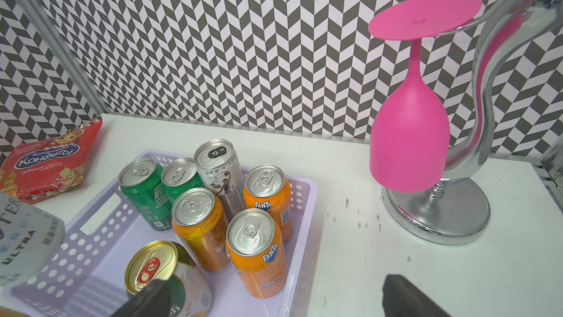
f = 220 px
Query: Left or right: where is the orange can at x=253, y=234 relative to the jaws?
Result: For alignment with the orange can at x=253, y=234, the direction of travel is left.
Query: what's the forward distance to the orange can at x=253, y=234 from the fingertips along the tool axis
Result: The axial distance from the jaws to the orange can at x=253, y=234 is 11.6 centimeters.
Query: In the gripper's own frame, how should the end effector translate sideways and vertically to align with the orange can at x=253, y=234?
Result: To center the orange can at x=253, y=234 on the tool axis, the gripper moves 1.2 centimeters to the left and 8.8 centimeters down.
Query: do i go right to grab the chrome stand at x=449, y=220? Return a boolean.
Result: True
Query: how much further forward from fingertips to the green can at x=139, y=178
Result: For the fingertips to be even with the green can at x=139, y=178, the arm must advance 21.3 centimeters.
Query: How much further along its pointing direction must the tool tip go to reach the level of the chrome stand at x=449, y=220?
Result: The approach-axis offset between the TCP and the chrome stand at x=449, y=220 is 19.4 centimeters.
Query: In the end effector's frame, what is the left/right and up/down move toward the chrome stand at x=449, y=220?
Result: The sideways and vertical offset from the gripper's axis to the chrome stand at x=449, y=220 is 27.2 centimeters to the right and 13.5 centimeters down.
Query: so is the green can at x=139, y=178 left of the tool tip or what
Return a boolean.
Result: True
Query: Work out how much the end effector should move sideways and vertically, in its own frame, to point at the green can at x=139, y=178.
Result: To center the green can at x=139, y=178 on the tool axis, the gripper moves 18.5 centimeters to the left and 8.2 centimeters down.
